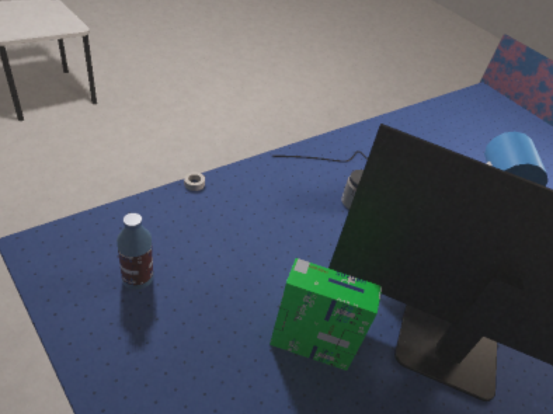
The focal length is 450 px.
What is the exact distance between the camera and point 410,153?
2.254 feet

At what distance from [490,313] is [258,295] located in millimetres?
474

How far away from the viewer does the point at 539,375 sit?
3.056 ft

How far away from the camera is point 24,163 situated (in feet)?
7.782

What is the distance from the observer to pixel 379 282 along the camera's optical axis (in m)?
0.901

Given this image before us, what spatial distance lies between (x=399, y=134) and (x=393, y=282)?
0.343m

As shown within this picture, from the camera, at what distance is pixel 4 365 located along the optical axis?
168.9 cm

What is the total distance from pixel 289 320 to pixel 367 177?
301 mm

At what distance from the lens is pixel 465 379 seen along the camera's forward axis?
89.5 centimetres

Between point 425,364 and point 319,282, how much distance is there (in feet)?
1.098

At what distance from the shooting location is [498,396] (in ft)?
2.913

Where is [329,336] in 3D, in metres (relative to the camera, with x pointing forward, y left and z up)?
(0.831, -0.100, -0.238)

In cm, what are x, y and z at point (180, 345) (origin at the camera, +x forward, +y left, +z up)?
(89.3, 17.6, -26.1)

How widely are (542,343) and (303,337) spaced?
1.526 feet

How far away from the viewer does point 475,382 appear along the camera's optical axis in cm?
89.3

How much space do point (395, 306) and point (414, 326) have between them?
0.210 feet

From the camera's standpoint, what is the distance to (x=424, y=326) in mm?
974

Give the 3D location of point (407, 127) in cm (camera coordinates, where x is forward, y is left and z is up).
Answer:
(156.8, -47.8, 29.0)
